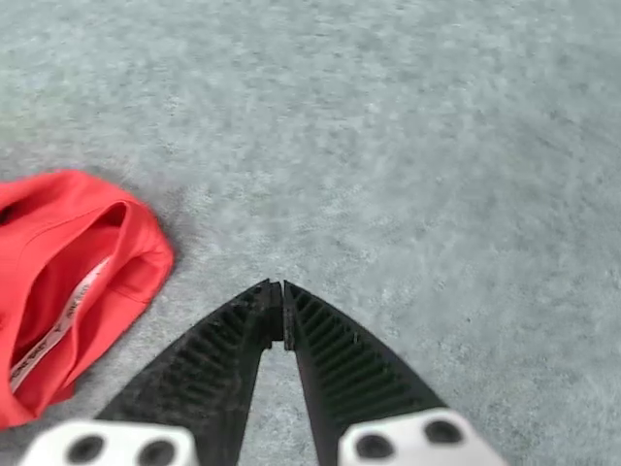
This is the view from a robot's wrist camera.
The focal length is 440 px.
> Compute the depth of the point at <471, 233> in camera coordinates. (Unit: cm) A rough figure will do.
28
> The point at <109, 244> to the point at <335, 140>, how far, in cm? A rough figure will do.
15
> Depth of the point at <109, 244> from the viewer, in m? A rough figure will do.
0.25
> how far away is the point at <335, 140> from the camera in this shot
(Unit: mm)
275
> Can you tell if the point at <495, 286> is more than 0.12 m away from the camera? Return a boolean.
true
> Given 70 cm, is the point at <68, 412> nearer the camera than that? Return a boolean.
true
